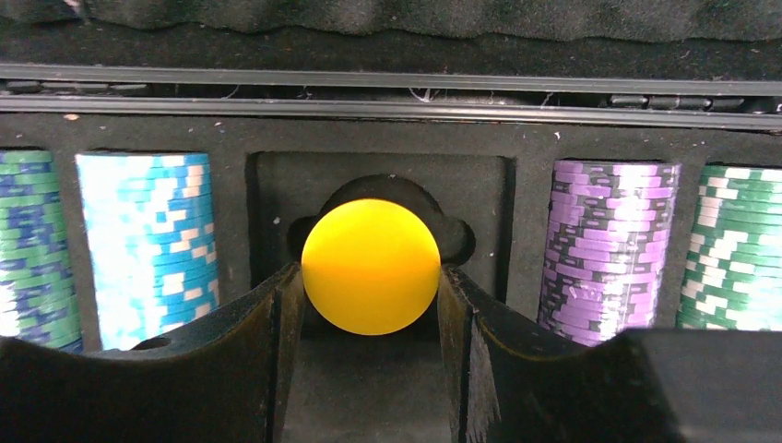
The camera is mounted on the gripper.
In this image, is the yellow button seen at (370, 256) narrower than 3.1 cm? no
